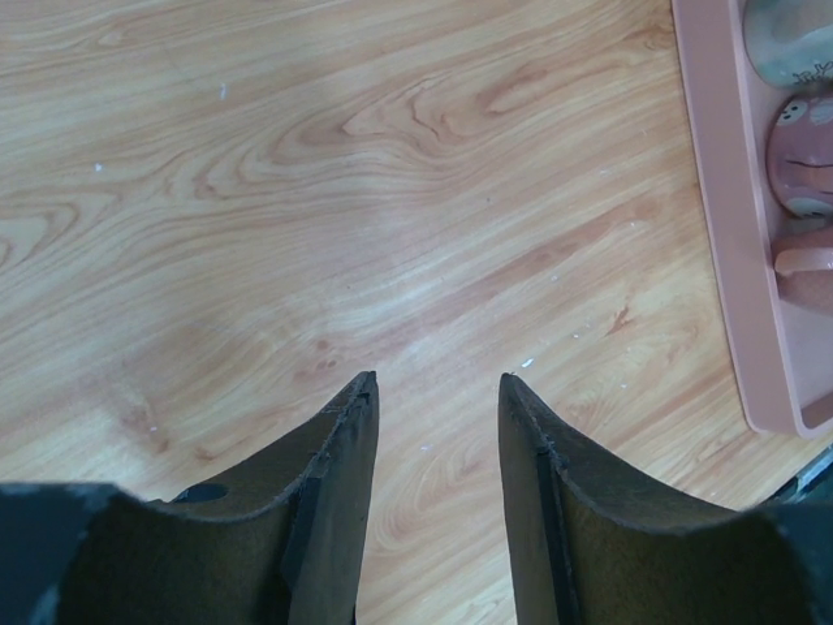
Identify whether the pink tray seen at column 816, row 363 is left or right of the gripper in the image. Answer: Right.
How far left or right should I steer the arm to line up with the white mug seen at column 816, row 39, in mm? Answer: Right by 218 mm.
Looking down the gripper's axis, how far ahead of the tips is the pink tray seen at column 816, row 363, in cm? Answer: 16.5 cm.
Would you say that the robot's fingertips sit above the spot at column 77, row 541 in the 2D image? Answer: Yes.
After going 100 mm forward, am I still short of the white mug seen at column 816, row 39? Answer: Yes.
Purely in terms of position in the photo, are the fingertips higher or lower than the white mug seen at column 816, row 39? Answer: Lower.
